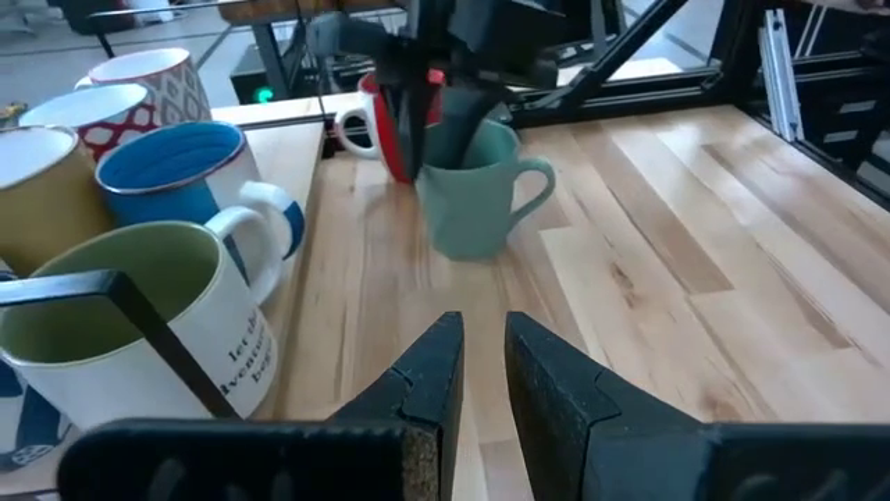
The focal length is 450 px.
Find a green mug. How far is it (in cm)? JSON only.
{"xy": [465, 194], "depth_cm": 34.4}
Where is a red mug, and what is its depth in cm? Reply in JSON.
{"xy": [369, 110], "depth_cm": 45.0}
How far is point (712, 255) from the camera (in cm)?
38.1
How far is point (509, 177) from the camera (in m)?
0.348
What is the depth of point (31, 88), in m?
3.066
